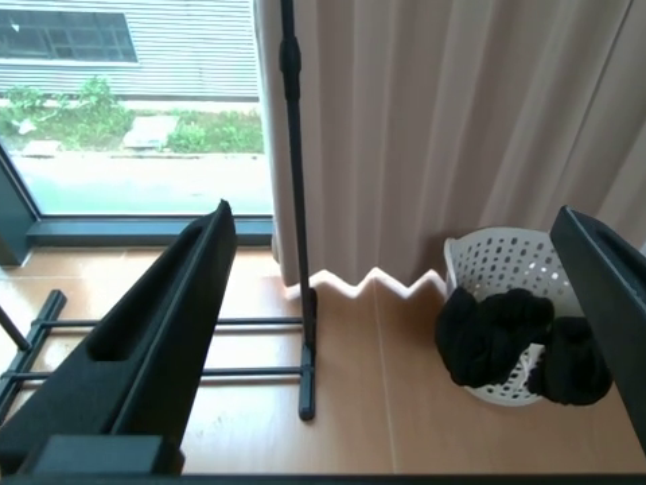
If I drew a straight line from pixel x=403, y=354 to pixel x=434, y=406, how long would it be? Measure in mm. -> Somewhere around 157 millimetres.
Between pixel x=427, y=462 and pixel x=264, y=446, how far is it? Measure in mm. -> About 382 millimetres, straight-line.
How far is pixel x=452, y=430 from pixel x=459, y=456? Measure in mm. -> Straight line: 60 millimetres.
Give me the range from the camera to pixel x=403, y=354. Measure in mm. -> The depth is 1174 millimetres.
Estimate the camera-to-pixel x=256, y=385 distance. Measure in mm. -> About 1139 millimetres.
